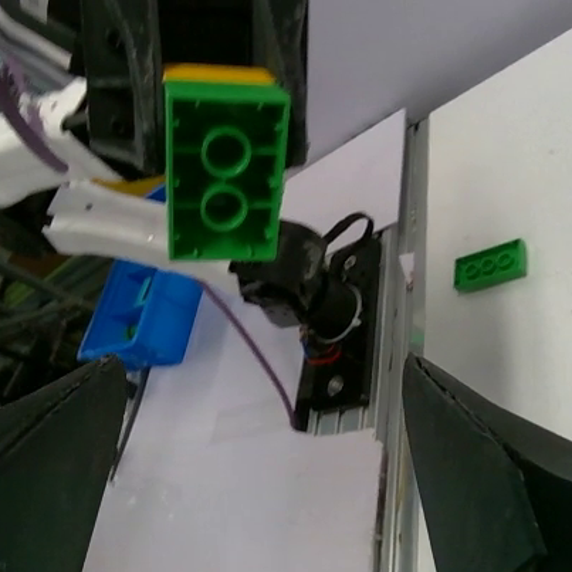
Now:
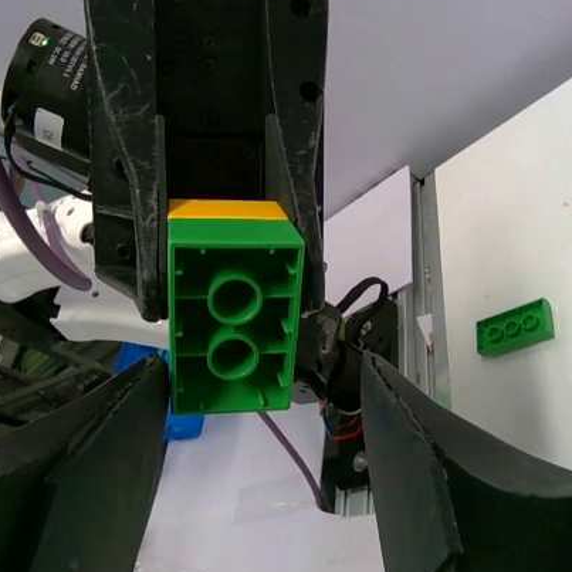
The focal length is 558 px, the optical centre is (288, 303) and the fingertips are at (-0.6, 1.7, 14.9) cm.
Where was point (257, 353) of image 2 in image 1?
[246, 206]
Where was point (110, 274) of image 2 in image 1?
[106, 145]
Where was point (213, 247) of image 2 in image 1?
[207, 100]
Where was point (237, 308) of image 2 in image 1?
[228, 163]
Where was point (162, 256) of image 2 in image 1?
[165, 111]
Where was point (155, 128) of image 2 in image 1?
out of view
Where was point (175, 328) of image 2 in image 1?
[172, 174]
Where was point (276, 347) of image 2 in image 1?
[262, 201]
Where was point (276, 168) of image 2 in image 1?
[263, 39]
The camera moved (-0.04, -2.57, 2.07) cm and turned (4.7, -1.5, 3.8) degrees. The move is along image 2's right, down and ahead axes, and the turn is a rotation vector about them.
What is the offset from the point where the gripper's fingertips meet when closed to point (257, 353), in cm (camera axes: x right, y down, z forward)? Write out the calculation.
Same point in image 1: (246, 206)
Lens distortion: small
Corrected for the turn = (246, 206) rotated by (-4.7, 1.5, -3.8) degrees = (256, 255)
Shift in y = 255 − 353 = -98 px
Pixels from centre = 255 − 303 = -48 px
Depth = (focal length × move down − pixels from centre × move ahead) / shift = (558 × (-2.57) − (-48) × 2.07) / (-98) = (-1434.06 − (-99.36)) / (-98) = -1334.7 / (-98) = 13.6 cm
Right of the camera = (x − centre x) × depth / focal length = (257 − 288) × 13.6 / 558 = -0.8 cm
Down from the camera = (y − centre y) × depth / focal length = (353 − 303) × 13.6 / 558 = 1.2 cm
Offset = (right, down, depth) − fingertips = (-0.8, 1.2, 13.6) − (-0.6, 1.7, 14.9) = (-0.2, -0.5, -1.3) cm
Between the fingers? maybe
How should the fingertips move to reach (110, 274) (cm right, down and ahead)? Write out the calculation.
Same point in image 1: (106, 145)
Lens distortion: small
Corrected for the turn = (106, 145) rotated by (-4.7, 1.5, -3.8) degrees = (117, 206)
Shift in y = 206 − 274 = -68 px
Pixels from centre = 206 − 303 = -97 px
Depth = (focal length × move down − pixels from centre × move ahead) / shift = (558 × (-2.57) − (-97) × 2.07) / (-68) = (-1434.06 − (-200.79)) / (-68) = -1233.27 / (-68) = 18.1 cm
Right of the camera = (x − centre x) × depth / focal length = (110 − 288) × 18.1 / 558 = -5.8 cm
Down from the camera = (y − centre y) × depth / focal length = (274 − 303) × 18.1 / 558 = -0.9 cm
Offset = (right, down, depth) − fingertips = (-5.8, -0.9, 18.1) − (-0.6, 1.7, 14.9) = (-5.2, -2.6, 3.2) cm
Between the fingers? no
